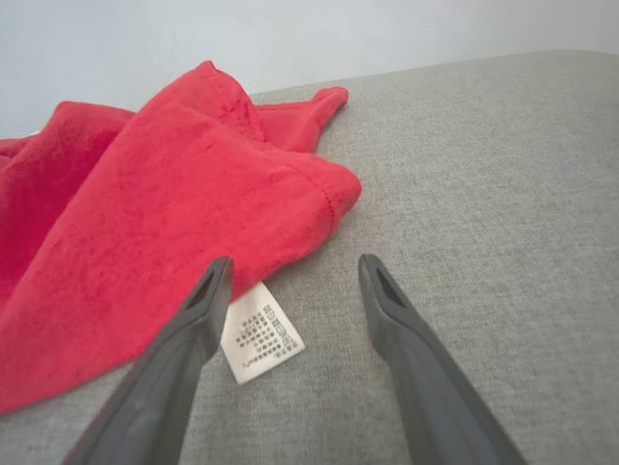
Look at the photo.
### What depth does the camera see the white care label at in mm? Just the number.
115

